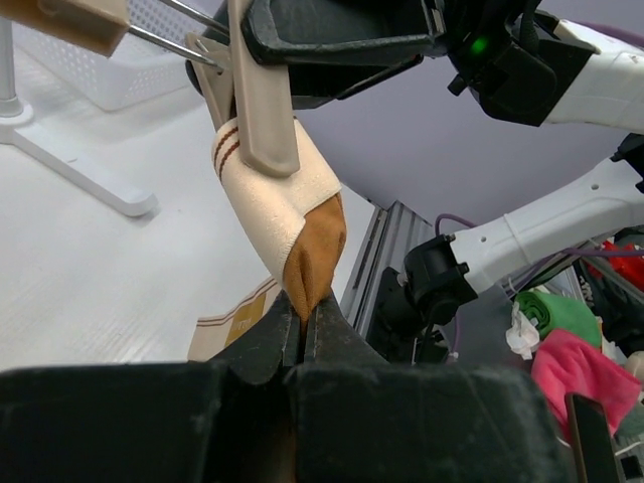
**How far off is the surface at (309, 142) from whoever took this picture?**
120 mm.

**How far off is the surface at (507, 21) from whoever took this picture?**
231 mm.

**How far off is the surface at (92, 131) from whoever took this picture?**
495 mm.

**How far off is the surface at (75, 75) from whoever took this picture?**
497 mm.

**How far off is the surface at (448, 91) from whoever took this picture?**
639 mm.

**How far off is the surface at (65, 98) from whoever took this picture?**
506 mm.

